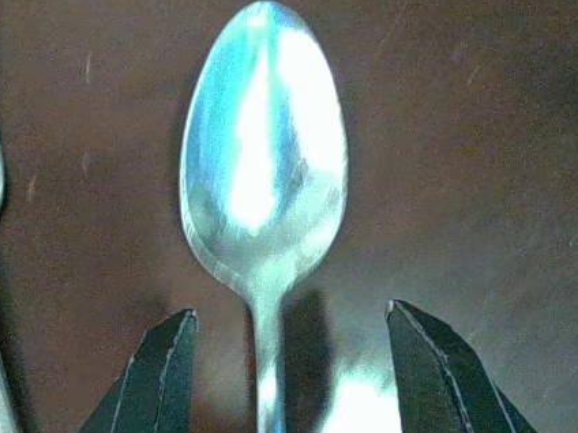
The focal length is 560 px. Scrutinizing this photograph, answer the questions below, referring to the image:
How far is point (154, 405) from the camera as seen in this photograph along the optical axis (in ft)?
0.247

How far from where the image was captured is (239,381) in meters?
0.126

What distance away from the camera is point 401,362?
3.90 inches

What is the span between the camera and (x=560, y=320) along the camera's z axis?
0.139 metres

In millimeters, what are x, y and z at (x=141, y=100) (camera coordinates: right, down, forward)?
(-39, -30, 144)

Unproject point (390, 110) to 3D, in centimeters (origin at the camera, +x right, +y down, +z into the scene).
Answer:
(2.6, -2.7, 14.8)

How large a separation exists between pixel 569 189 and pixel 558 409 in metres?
0.055

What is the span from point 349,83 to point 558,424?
0.098 m

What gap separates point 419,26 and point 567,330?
0.088 m

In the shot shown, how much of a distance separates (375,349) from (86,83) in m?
0.100

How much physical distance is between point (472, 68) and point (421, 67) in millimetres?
14

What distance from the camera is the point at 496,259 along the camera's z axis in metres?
0.141

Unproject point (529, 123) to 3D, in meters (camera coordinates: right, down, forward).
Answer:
(0.063, -0.024, 0.152)

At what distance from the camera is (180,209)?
135 millimetres

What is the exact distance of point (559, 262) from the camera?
0.143 m

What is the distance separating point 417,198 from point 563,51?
0.198 ft

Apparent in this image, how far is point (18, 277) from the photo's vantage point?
0.430 feet

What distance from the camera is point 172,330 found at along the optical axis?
3.63 inches
